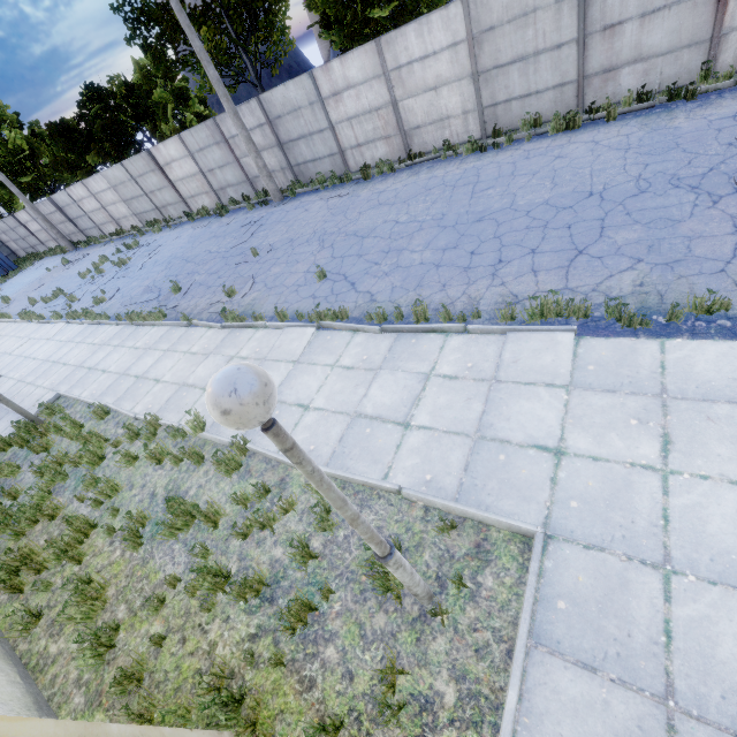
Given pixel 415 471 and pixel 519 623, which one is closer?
pixel 519 623

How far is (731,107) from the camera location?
8.34 m

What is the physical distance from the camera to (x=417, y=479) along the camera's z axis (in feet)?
15.8

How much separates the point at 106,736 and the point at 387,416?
4197 millimetres

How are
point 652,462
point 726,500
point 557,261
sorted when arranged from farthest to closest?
point 557,261 > point 652,462 > point 726,500

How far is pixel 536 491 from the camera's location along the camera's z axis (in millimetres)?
4184

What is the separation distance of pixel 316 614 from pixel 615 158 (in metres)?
11.0

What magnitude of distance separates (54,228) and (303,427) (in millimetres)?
34592

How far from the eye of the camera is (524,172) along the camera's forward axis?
9.91 meters

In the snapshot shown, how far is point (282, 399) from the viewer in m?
6.98

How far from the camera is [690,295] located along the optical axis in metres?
5.25

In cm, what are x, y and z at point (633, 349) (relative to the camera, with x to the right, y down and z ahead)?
(359, -26, 498)

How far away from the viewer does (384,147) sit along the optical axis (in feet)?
47.6

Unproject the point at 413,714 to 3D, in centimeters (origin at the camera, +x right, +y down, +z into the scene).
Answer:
(40, 306, 326)

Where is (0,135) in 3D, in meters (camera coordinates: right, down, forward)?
(-28.32, -17.95, 28.36)

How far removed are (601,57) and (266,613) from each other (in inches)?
591

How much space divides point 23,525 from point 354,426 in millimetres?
6585

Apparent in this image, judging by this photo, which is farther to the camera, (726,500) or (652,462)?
(652,462)

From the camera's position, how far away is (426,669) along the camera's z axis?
3443 millimetres

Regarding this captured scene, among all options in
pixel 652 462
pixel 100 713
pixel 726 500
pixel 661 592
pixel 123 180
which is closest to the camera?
pixel 661 592

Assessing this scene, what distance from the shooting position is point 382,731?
10.7 ft

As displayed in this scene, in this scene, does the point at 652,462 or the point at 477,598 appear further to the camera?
the point at 652,462

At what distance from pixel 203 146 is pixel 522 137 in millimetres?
15061
